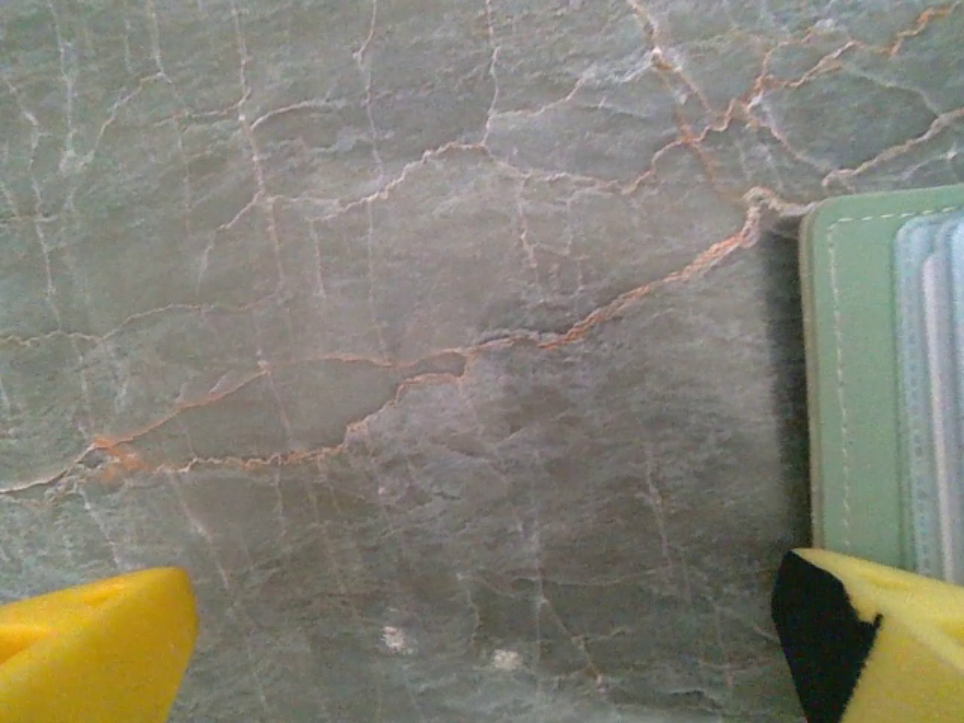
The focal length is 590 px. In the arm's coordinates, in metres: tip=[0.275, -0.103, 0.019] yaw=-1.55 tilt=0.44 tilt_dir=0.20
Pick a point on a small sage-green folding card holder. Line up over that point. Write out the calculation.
Small sage-green folding card holder: at (851, 377)
Spot straight below the gripper: (487, 559)
Offset right in the picture ≈ 0.060 m
Offset up in the picture ≈ 0.032 m
Picture right, in the arm's axes = (cos(yaw), sin(yaw)) = (cos(-1.55), sin(-1.55)) = (0.021, -1.000)
Picture up, in the arm's axes = (-sin(yaw), cos(yaw)) = (1.000, 0.021)
Move = offset right × picture right + offset up × picture up = 0.060 × (0.021, -1.000) + 0.032 × (1.000, 0.021) = (0.033, -0.059) m
Goal = tip + move = (0.275, -0.103) + (0.033, -0.059) = (0.308, -0.162) m
Length of the move = √(0.033² + (-0.059)²) = 0.068 m
Lined up to begin with (within 0.02 m)? 0.068 ≥ 0.02, so no
